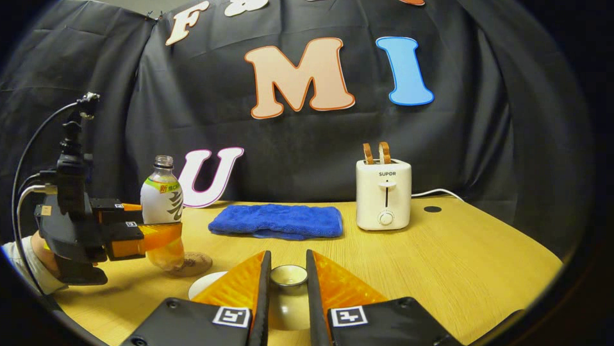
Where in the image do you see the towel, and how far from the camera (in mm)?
[277, 220], 478 mm

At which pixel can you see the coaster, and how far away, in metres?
(191, 264), 0.310 metres

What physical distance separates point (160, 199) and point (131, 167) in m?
1.087

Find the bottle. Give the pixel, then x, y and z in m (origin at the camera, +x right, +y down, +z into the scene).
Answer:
(162,211), at (-0.190, 0.061, 0.219)

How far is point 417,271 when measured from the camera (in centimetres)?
26.7

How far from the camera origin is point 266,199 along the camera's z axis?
822 mm

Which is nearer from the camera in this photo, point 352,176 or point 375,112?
point 375,112

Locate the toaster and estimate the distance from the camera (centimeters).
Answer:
[384, 194], 43.0 centimeters

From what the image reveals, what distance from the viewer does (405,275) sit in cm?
26.3

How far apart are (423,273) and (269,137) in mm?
693

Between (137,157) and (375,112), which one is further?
(137,157)

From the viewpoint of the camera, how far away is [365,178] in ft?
1.489

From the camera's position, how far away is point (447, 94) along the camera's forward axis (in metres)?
0.558

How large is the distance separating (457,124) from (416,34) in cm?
43.9

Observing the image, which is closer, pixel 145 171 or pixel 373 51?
pixel 373 51

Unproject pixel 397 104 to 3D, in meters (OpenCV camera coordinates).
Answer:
(0.321, -0.264, 0.632)

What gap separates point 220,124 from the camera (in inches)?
30.99

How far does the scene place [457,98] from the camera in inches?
21.47

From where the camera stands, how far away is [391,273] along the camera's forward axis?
0.909ft

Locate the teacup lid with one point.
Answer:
(289, 278)

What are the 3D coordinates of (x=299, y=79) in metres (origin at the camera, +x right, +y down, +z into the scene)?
(-0.021, -0.391, 0.683)

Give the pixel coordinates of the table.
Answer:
(455, 268)

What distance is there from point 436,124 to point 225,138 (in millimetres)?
819
